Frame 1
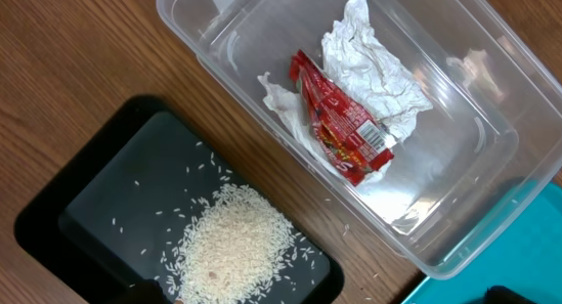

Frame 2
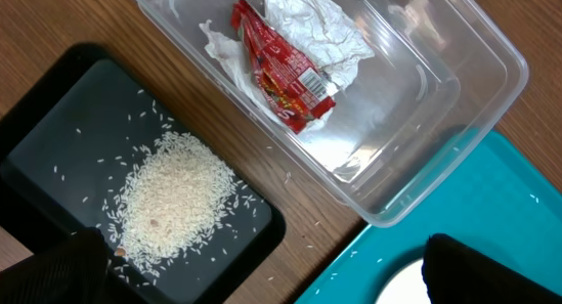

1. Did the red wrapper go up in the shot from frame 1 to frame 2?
yes
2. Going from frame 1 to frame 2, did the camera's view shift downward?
yes
